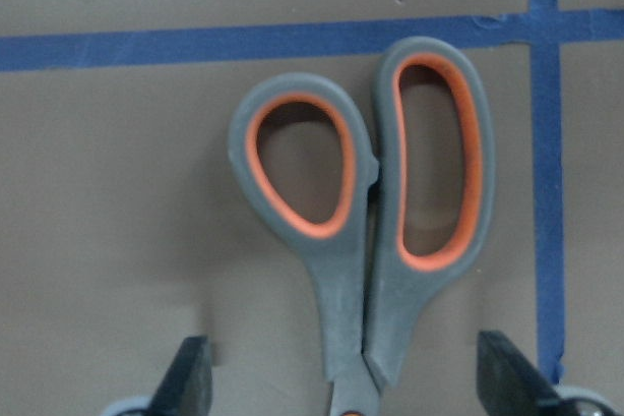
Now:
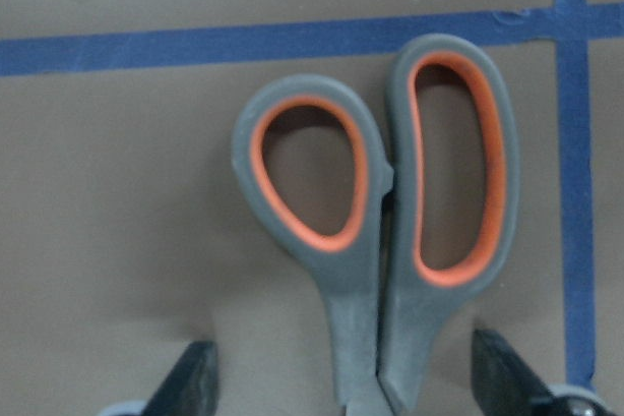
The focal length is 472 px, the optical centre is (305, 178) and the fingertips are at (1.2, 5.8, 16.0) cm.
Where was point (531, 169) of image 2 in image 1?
[506, 163]
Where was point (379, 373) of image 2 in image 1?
[364, 350]
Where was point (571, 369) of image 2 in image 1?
[542, 350]
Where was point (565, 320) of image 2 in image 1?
[537, 304]
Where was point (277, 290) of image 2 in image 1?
[270, 274]
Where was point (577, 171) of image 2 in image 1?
[549, 165]
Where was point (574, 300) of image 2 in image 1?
[545, 285]
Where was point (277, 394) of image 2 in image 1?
[269, 371]
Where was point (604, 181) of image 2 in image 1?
[573, 174]
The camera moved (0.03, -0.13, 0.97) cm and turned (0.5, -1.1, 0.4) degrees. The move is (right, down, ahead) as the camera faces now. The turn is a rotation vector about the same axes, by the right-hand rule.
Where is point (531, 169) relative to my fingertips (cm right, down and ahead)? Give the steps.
Match in image 1: (506, 163)
Lens distortion: small
With the camera's turn undone = (506, 163) rotated by (-0.5, 1.1, -0.4) degrees = (517, 166)
Disparity in x = 517 - 531 = -14 px
Pixels from centre = 517 - 305 = 212 px
Depth = (focal length * move right - pixels from centre * move ahead) / disparity = (472 * 0.03 - 212 * 0.97) / (-14) = (14.16 - 205.64) / (-14) = -191.48 / (-14) = 13.7 cm
Right of the camera = (x - centre x) * depth / focal length = (531 - 305) * 13.7 / 472 = 6.6 cm
Down from the camera = (y - centre y) * depth / focal length = (169 - 178) * 13.7 / 472 = -0.3 cm
From the fingertips = (right, down, depth) - fingertips = (6.6, -0.3, 13.7) - (1.2, 5.8, 16.0) = (5.4, -6.1, -2.3) cm
Between the fingers? no
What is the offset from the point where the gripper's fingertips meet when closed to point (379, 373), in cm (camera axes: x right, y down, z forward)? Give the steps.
Match in image 1: (364, 350)
Lens distortion: small
With the camera's turn undone = (364, 350) rotated by (-0.5, 1.1, -0.4) degrees = (375, 355)
Disparity in y = 355 - 373 = -18 px
Pixels from centre = 355 - 178 = 177 px
Depth = (focal length * move down - pixels from centre * move ahead) / disparity = (472 * (-0.13) - 177 * 0.97) / (-18) = (-61.36 - 171.69) / (-18) = -233.05 / (-18) = 12.9 cm
Right of the camera = (x - centre x) * depth / focal length = (379 - 305) * 12.9 / 472 = 2.0 cm
Down from the camera = (y - centre y) * depth / focal length = (373 - 178) * 12.9 / 472 = 5.3 cm
From the fingertips = (right, down, depth) - fingertips = (2.0, 5.3, 12.9) - (1.2, 5.8, 16.0) = (0.8, -0.5, -3.1) cm
Between the fingers? maybe
